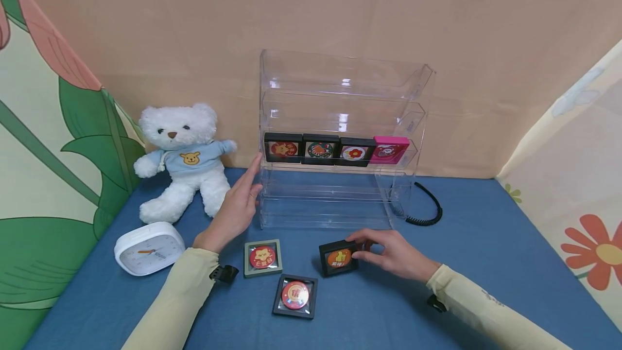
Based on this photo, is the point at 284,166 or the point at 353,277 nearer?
the point at 353,277

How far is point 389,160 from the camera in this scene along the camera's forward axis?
50.0 cm

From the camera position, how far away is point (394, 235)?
41.0 cm

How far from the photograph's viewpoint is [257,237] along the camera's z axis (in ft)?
1.652

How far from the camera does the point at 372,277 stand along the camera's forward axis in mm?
460

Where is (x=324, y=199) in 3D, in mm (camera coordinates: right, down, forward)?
(24, 70, 595)

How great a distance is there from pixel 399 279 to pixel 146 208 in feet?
1.743

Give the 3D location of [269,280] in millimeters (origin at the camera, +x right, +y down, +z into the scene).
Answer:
(-86, 224, 440)

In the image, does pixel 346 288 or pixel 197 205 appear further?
pixel 197 205

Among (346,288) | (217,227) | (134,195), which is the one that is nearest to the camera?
(217,227)

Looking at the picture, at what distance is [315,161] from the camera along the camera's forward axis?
1.563 feet

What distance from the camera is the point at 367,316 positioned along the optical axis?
41.0 cm

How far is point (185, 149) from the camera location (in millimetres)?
507

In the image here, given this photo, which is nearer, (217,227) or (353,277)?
(217,227)

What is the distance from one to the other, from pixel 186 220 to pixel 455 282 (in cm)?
53.0

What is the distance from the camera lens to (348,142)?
0.438 meters

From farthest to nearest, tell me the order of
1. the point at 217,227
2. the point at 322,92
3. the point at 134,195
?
the point at 134,195 > the point at 322,92 > the point at 217,227

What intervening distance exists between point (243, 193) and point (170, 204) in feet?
0.641

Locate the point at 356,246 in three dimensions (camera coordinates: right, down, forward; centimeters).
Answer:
(8.1, 15.5, 45.2)

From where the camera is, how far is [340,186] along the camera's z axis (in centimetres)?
63.3

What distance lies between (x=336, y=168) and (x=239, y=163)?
0.270 metres

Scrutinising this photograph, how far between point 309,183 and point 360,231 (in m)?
0.244

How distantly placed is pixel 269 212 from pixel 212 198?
13.1 cm
